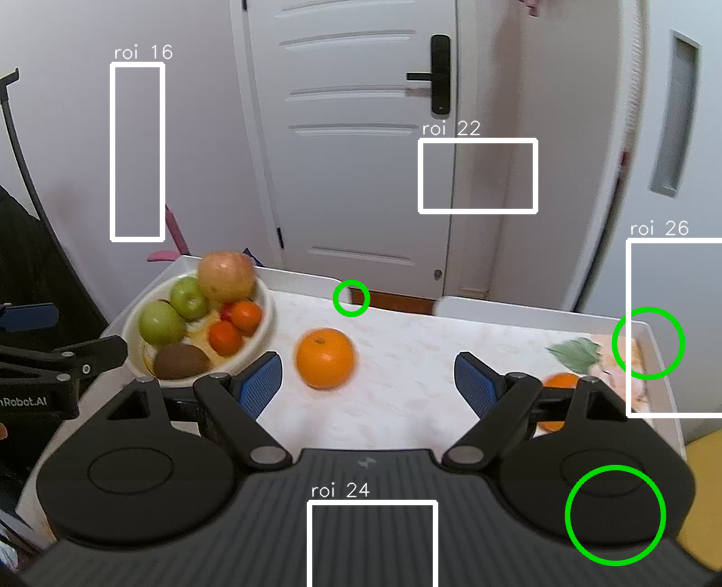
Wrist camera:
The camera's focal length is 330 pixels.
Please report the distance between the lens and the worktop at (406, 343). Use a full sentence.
Along the camera's viewing axis, the worktop at (406, 343) is 365 millimetres out.
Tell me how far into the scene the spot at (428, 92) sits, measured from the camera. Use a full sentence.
The z-distance from the camera to the spot at (428, 92) is 988 millimetres.
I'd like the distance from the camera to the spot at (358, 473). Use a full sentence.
Seen from the camera, the spot at (358, 473) lies at a depth of 52 millimetres.
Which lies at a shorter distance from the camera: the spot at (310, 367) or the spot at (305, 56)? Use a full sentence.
Of the spot at (310, 367) and the spot at (305, 56), the camera is closer to the spot at (310, 367).
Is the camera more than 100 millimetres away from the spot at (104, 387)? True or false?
true
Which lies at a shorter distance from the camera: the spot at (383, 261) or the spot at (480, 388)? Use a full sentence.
Looking at the spot at (383, 261) and the spot at (480, 388), the camera sits closer to the spot at (480, 388).
